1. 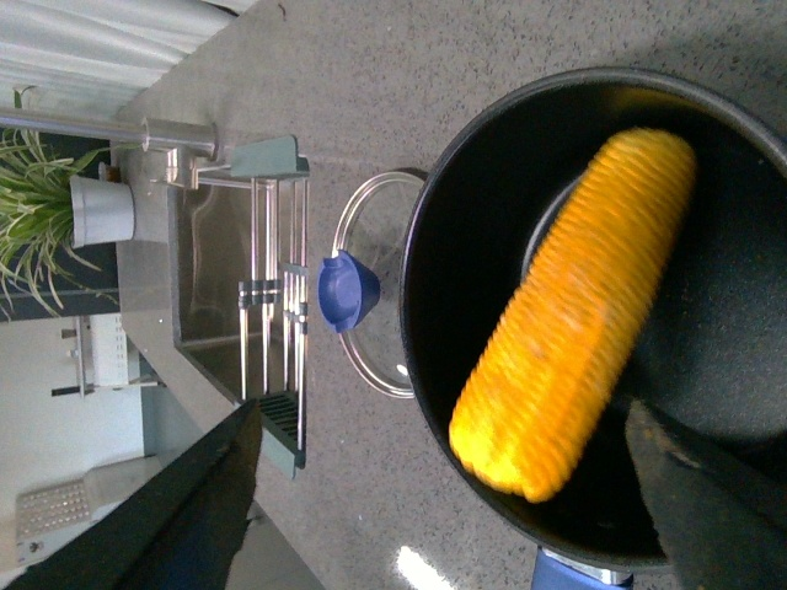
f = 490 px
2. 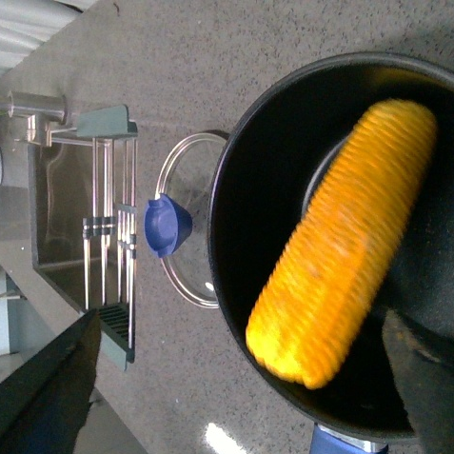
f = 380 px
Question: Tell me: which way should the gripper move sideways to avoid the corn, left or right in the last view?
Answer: Left

